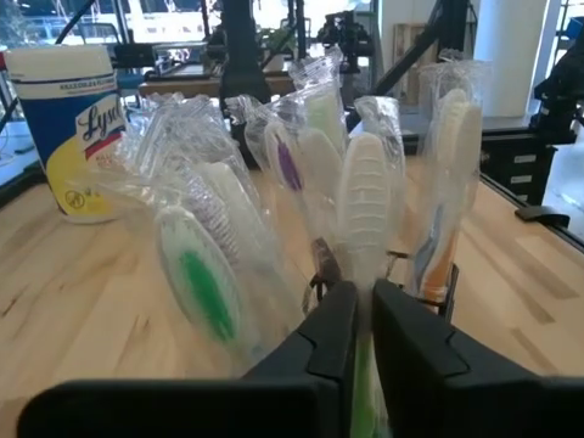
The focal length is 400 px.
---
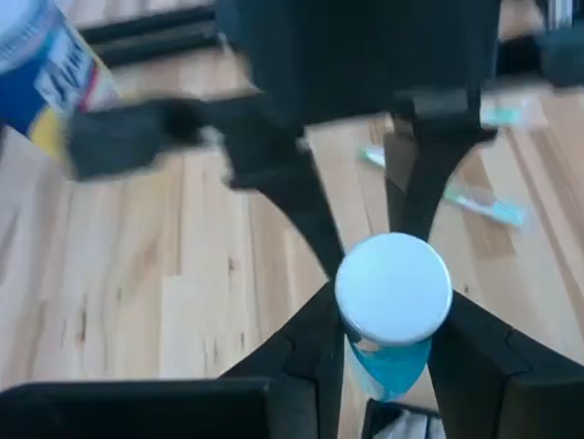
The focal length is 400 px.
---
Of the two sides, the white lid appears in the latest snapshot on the right.
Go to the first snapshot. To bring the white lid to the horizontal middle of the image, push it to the right.
